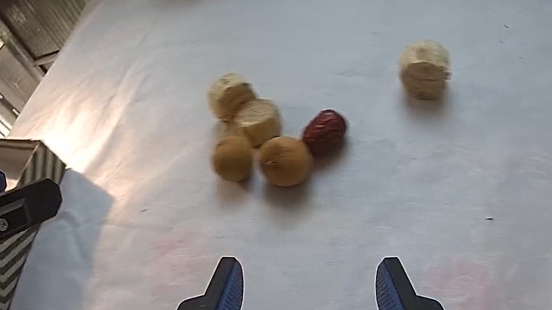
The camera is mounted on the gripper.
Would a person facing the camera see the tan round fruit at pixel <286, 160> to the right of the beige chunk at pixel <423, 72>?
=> yes
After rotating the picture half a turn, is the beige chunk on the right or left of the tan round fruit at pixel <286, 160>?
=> left
